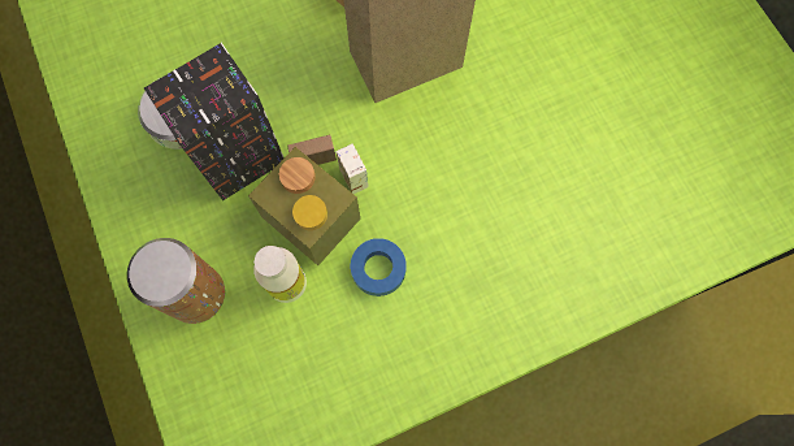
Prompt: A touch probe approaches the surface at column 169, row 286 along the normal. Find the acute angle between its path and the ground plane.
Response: 90°

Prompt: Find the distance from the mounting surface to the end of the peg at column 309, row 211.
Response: 1.2 centimeters

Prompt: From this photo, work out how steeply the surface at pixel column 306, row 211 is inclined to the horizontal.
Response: 0°

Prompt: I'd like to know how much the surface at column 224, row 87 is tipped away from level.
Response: 0°

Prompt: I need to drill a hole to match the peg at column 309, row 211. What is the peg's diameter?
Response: 3.4 centimeters

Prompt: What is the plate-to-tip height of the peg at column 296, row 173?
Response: 1.1 centimeters

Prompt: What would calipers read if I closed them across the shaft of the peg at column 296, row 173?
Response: 3.6 centimeters

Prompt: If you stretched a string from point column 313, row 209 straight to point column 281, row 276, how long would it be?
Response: 7.4 centimeters

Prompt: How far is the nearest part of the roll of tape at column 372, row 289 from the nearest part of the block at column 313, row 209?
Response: 2.3 centimeters

